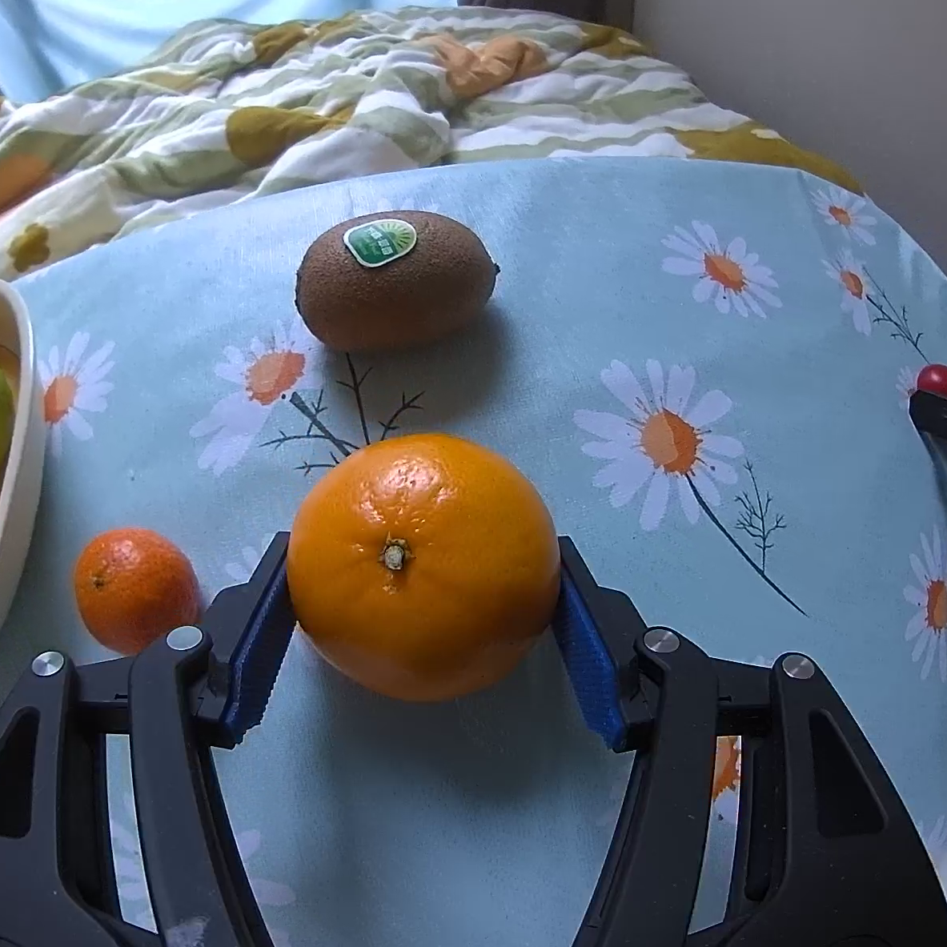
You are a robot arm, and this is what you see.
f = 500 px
Operator: So how far is the white bowl at pixel (21, 440) from the small mandarin at pixel (135, 587)?
a: 10.2 centimetres b: 16.5 centimetres c: 6.3 centimetres d: 3.8 centimetres
Robot: c
Operator: longest dimension the kiwi
a: 3.4 centimetres b: 6.6 centimetres
Robot: b
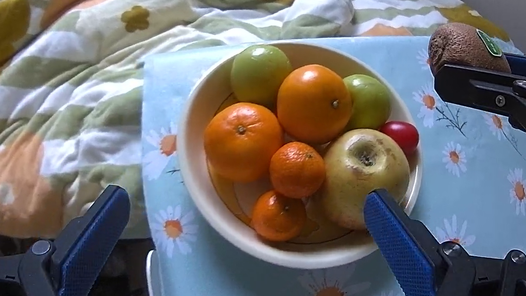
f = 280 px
Operator: So how far is the kiwi at pixel (462, 51) from the yellow apple at pixel (363, 171)?
a: 9.2 centimetres b: 5.1 centimetres
Robot: a
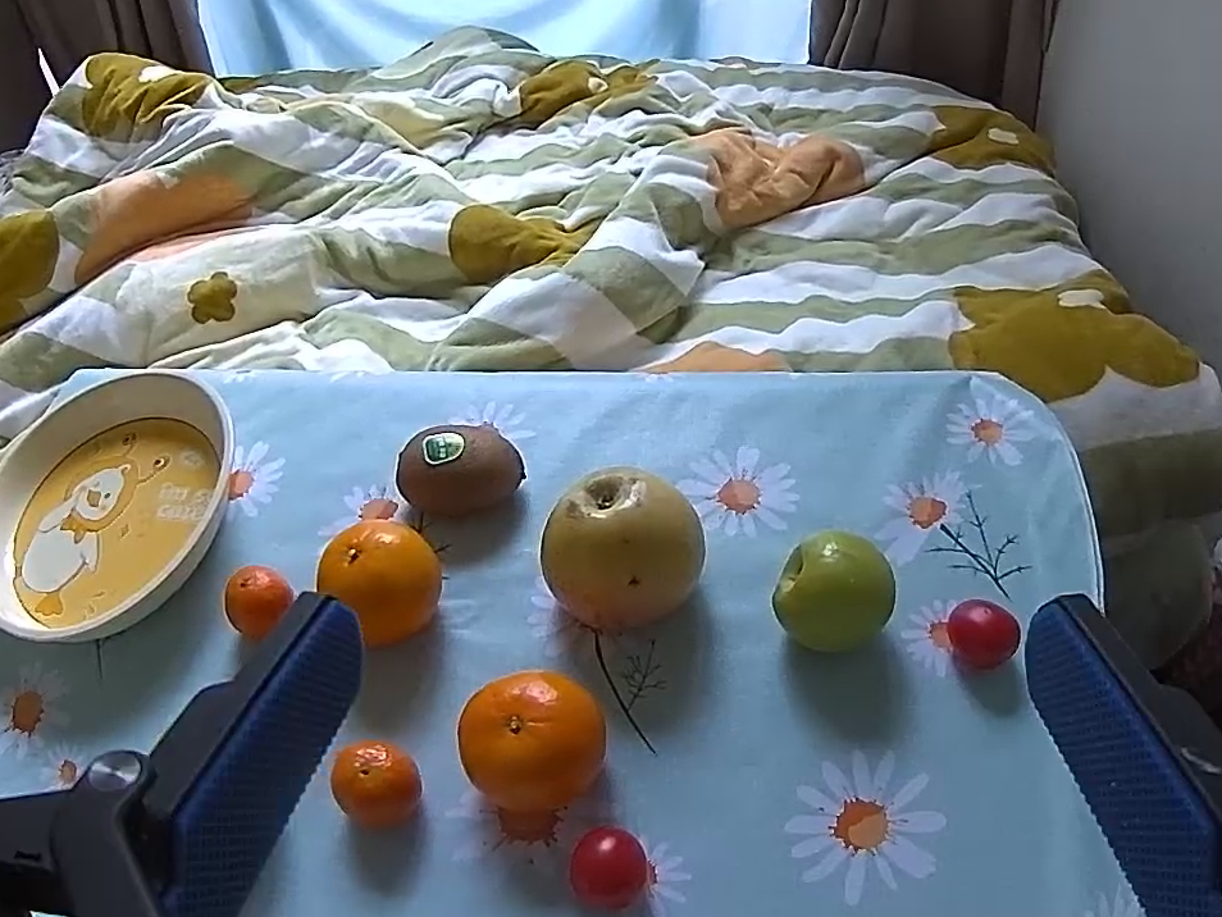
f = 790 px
Operator: So how far is the rumpled green-striped quilt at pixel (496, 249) from the yellow apple at pixel (623, 546)?
a: 27.0 centimetres b: 58.8 centimetres
Robot: b
